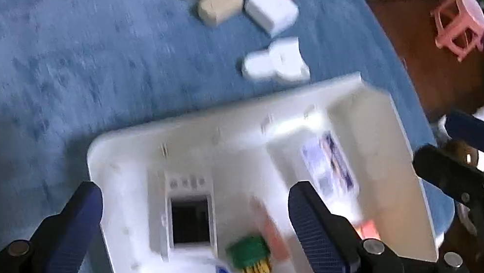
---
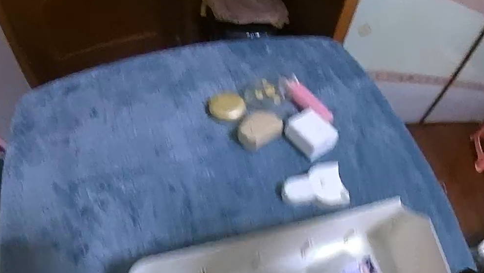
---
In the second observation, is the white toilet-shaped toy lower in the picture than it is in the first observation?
Yes.

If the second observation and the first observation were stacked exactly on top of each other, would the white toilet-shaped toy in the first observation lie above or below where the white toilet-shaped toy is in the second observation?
Above.

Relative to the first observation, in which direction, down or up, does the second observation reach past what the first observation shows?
Up.

